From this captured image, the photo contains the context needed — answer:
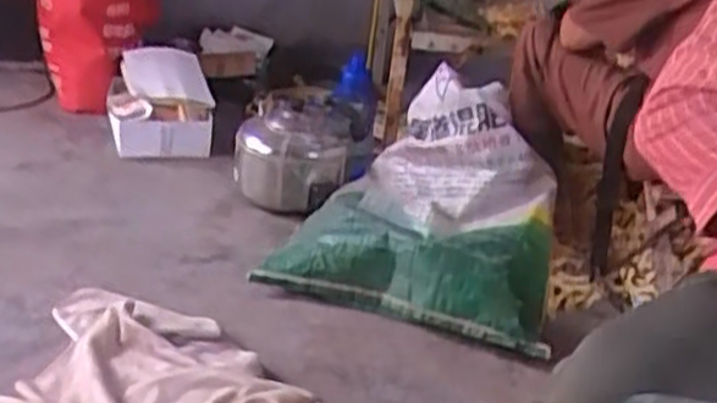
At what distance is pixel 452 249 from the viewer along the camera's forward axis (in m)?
1.494

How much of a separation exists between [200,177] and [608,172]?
2.545ft

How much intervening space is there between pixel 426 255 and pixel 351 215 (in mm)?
198

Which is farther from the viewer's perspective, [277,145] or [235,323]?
[277,145]

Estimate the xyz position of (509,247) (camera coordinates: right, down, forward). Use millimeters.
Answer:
(242, 73, 1500)

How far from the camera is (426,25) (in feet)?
5.621

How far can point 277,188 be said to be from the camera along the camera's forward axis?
1.719 m

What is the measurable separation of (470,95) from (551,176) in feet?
0.665

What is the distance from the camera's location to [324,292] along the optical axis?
152.7 cm

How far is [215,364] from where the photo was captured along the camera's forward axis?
131.6 cm

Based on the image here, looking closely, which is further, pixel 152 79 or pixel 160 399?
pixel 152 79

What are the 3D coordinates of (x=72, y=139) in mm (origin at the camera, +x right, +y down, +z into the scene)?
(-604, -130, 1983)

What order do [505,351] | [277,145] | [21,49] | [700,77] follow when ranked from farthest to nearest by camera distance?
1. [21,49]
2. [277,145]
3. [505,351]
4. [700,77]

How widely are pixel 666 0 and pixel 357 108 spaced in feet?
1.936

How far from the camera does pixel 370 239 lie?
1532 mm

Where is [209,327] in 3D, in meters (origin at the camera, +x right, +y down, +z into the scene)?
(-0.222, 0.189, 1.403)

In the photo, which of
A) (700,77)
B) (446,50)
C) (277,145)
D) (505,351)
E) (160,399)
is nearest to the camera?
(700,77)

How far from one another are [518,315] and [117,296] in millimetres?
640

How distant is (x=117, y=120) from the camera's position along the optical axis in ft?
6.240

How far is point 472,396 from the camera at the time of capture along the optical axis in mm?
1403

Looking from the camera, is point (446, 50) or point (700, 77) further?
point (446, 50)

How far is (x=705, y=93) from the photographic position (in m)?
0.844

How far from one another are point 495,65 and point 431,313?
1.777 feet
